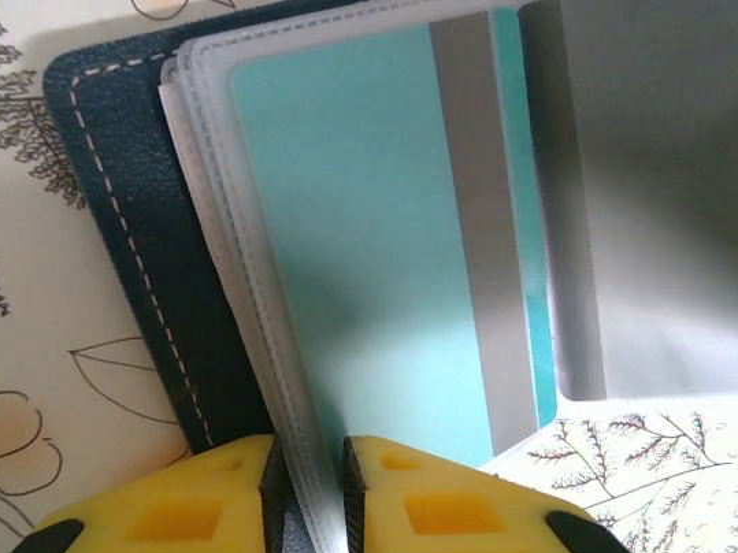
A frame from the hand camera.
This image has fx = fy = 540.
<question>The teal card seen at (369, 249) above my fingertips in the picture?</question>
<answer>Yes.</answer>
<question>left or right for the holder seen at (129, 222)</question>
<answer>For the holder seen at (129, 222), it's left.</answer>
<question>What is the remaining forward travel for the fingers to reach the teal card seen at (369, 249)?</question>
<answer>It's 1.0 centimeters.</answer>
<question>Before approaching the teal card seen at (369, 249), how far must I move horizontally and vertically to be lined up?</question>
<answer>It needs 0.9 centimeters to the right and 3.6 centimeters up.</answer>
